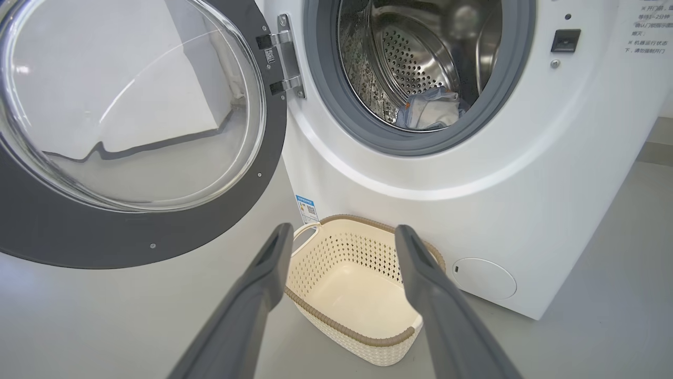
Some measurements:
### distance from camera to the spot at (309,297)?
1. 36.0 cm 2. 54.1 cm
2.

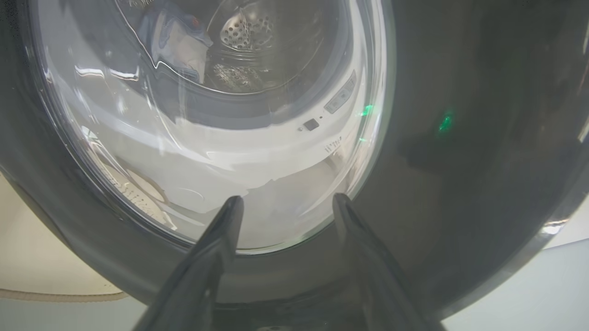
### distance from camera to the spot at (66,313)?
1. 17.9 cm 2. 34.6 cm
2.

